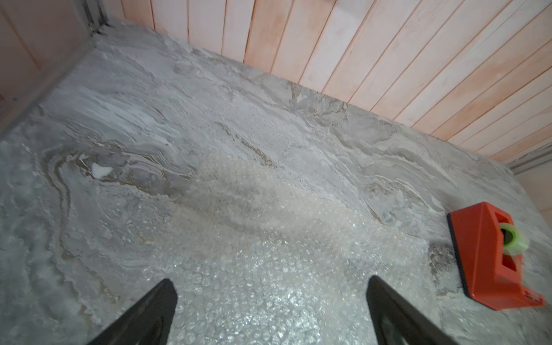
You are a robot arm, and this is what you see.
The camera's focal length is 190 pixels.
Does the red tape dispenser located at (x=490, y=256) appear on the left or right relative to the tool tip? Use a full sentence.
Relative to the gripper, the red tape dispenser located at (x=490, y=256) is on the right.
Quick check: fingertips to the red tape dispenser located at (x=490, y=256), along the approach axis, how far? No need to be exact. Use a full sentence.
To be level with the red tape dispenser located at (x=490, y=256), the gripper must still advance 0.16 m.
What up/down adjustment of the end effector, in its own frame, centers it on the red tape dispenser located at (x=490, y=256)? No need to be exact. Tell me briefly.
The gripper should go 0.15 m down.
